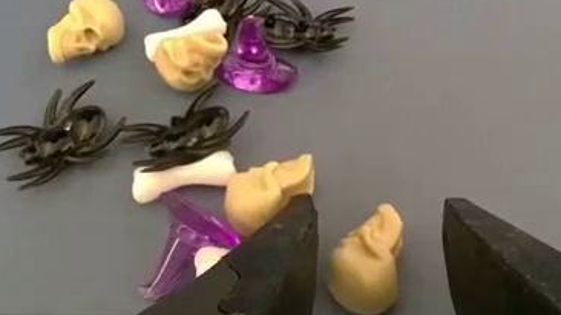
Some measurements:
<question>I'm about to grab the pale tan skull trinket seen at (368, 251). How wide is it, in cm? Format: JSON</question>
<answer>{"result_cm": 1.4}</answer>
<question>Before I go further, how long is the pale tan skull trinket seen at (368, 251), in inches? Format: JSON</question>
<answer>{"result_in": 0.8}</answer>
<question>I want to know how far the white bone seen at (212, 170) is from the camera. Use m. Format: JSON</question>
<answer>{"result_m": 0.120}</answer>
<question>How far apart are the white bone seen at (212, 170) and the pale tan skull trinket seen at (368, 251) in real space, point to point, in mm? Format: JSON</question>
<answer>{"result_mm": 42}</answer>
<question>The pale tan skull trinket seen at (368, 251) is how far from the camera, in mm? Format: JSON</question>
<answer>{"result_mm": 107}</answer>
